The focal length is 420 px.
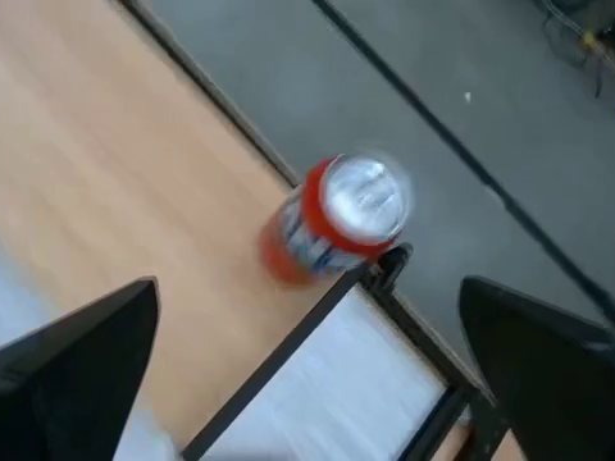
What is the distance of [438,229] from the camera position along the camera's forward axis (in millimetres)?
1654

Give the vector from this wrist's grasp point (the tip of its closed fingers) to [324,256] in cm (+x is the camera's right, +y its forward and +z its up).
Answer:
(0.8, 14.2, 0.3)

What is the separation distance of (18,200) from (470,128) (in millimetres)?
1901

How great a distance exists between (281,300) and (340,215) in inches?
4.68

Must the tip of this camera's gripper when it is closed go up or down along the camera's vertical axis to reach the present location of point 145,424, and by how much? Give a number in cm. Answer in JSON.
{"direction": "down", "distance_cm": 14.5}

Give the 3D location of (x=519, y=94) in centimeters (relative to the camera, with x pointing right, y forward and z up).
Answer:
(101.5, 207.1, 65.7)

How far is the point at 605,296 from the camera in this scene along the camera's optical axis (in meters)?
1.87

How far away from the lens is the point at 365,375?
1.597ft

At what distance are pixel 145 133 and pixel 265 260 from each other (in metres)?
0.14

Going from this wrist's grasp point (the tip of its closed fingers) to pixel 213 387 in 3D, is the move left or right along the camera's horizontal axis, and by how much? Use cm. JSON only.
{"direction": "left", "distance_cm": 6.7}

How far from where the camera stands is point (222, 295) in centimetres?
30.4

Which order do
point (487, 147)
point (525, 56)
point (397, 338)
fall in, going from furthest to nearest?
1. point (525, 56)
2. point (487, 147)
3. point (397, 338)

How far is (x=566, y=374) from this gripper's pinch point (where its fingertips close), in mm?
56

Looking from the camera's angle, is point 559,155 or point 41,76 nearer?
point 41,76

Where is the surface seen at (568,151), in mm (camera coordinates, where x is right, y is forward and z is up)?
(1242, 2076, 377)

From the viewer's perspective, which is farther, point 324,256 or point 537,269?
point 537,269

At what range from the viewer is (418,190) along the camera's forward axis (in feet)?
5.49

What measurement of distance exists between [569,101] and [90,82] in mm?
2458

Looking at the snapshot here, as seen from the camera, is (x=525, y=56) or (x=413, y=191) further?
(x=525, y=56)

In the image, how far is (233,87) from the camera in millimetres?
1495

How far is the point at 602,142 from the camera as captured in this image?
7.213 ft

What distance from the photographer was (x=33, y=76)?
0.986 feet

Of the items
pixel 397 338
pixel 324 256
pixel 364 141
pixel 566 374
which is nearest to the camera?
pixel 566 374

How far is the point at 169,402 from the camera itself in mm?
269

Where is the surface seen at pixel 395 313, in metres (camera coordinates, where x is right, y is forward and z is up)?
(0.105, 0.511, -0.100)

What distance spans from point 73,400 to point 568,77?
2.71 metres

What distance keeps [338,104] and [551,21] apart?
1555 millimetres
